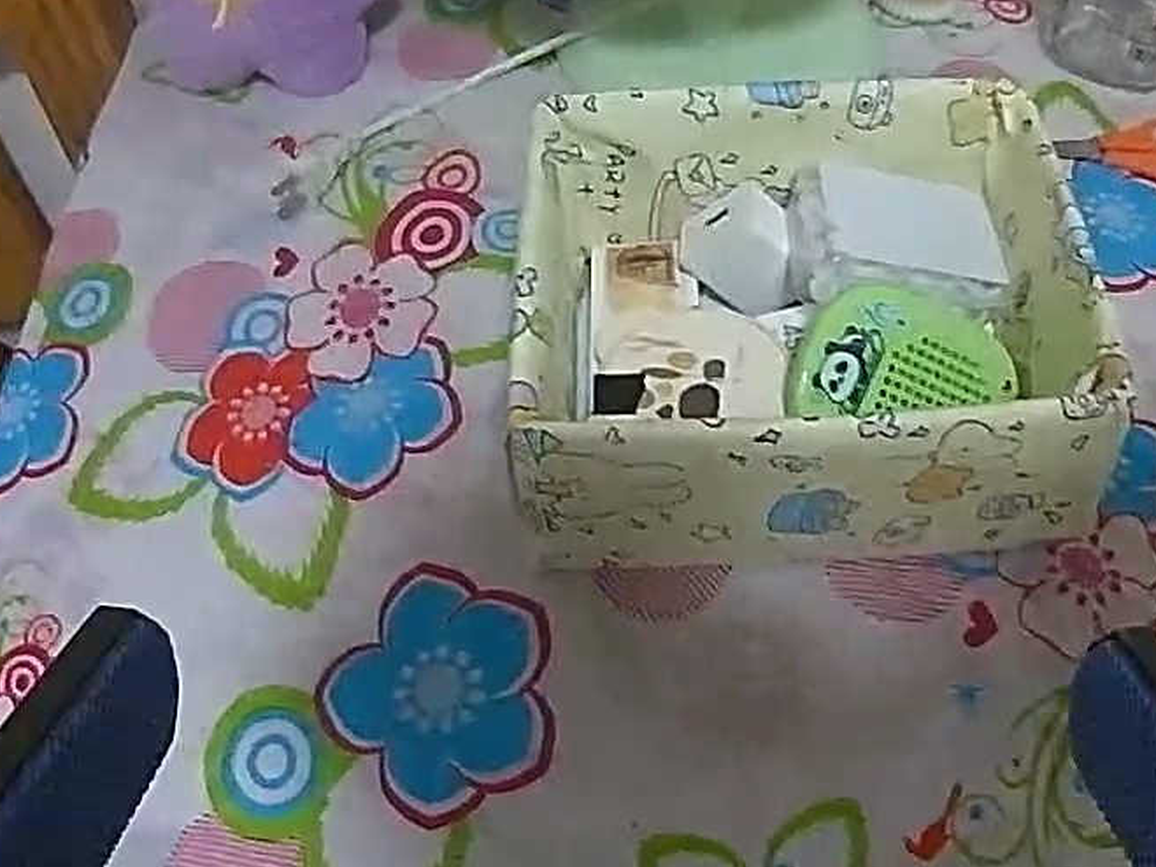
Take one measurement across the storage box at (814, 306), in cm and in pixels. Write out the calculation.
True size ≈ 17.7 cm
Edges: (806, 83), (825, 555)
Size in the image = √((825 − 806)² + (555 − 83)²) = 472 px
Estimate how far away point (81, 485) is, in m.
0.417
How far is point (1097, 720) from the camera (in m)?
0.102
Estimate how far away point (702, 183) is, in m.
0.429
